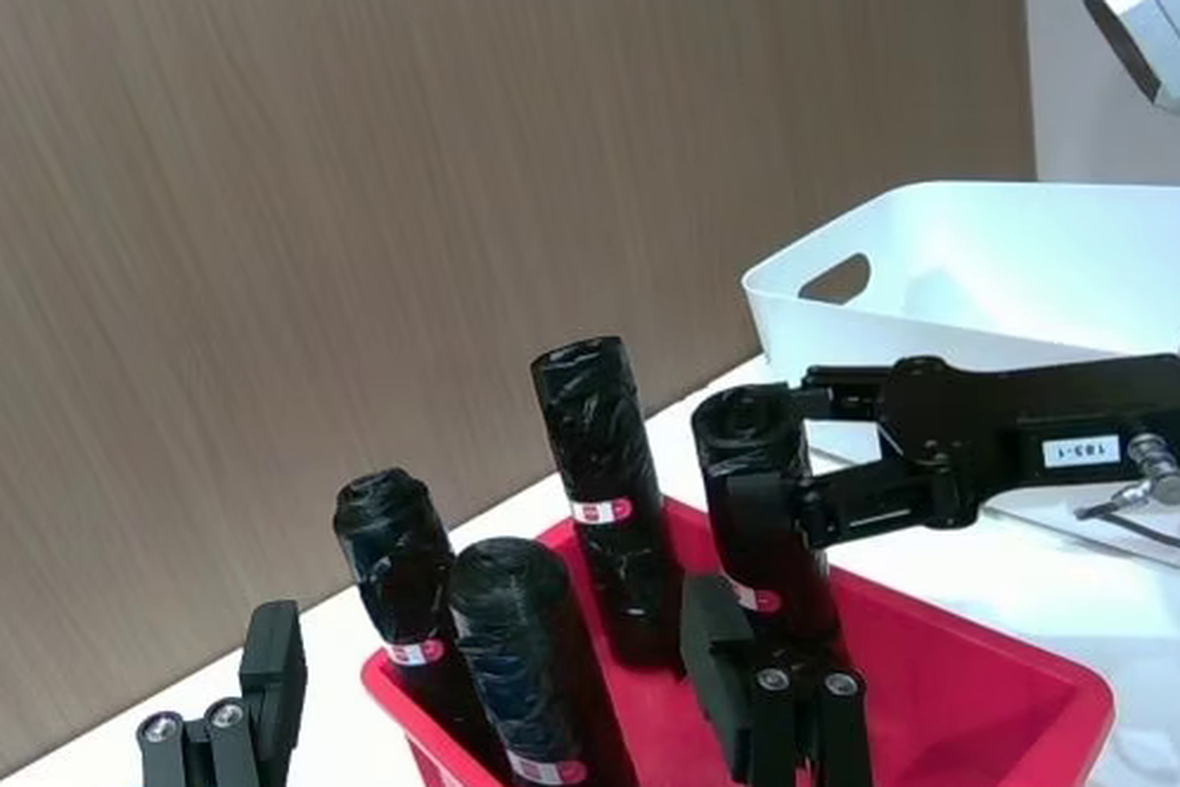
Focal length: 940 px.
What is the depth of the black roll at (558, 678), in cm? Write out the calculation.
Actual size ≈ 4.2 cm
Edges: (482, 704), (601, 664)
Apparent size = sqrt((601 - 482)^2 + (704 - 664)^2) = 126 px
Distance = focal length * actual size / apparent size = 940 * 4.2 / 126 = 31.3 cm
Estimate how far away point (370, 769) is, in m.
0.470
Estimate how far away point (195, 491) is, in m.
0.560
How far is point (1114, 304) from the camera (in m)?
0.582
